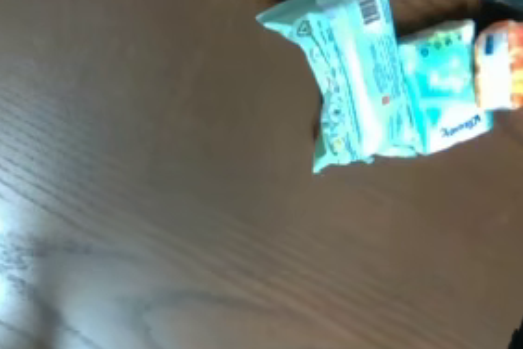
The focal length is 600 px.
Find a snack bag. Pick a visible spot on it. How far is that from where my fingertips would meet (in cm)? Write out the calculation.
Where the fingertips would meet: at (209, 344), depth ≈ 9.5 cm
Snack bag: at (522, 75), depth ≈ 36.0 cm
Ahead = object depth - fingertip depth = 36.0 - 9.5 = 26.5 cm
Right of the fingertips ≈ 18.5 cm
Down from the fingertips ≈ -6.8 cm
Total distance = sqrt(ahead^2 + right^2 + down^2) = sqrt(26.5^2 + 18.5^2 + (-6.8)^2) = 33.0 cm
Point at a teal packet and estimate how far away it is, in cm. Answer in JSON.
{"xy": [332, 19], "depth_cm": 34.5}
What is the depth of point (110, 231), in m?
0.382
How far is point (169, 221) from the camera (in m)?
0.388
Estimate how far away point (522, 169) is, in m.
0.429
